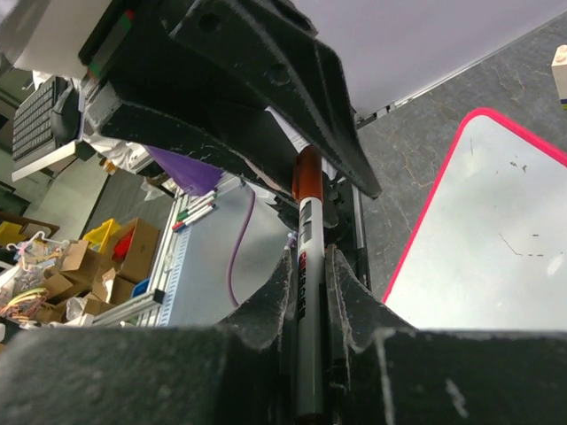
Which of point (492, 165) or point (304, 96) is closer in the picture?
point (304, 96)

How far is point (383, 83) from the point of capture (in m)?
0.759

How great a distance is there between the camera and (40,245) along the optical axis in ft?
10.382

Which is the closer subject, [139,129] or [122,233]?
[139,129]

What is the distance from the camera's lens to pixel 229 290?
2.405 ft

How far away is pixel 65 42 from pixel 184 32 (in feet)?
0.157

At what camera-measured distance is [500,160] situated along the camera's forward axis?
0.887ft

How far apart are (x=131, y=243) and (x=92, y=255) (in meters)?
0.267

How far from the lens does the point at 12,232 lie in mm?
4382

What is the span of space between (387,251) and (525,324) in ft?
0.975

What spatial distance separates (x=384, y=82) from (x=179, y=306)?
0.628m

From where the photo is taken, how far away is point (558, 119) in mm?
468

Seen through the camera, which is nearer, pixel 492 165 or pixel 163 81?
pixel 163 81

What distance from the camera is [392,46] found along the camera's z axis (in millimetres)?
699

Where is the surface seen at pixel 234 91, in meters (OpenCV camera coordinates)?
(-0.023, -0.058, 0.186)

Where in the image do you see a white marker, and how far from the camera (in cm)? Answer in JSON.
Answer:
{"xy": [308, 292], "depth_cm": 9.9}

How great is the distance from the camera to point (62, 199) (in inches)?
187.15

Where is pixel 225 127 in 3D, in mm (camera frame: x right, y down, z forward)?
(-26, -39, 176)
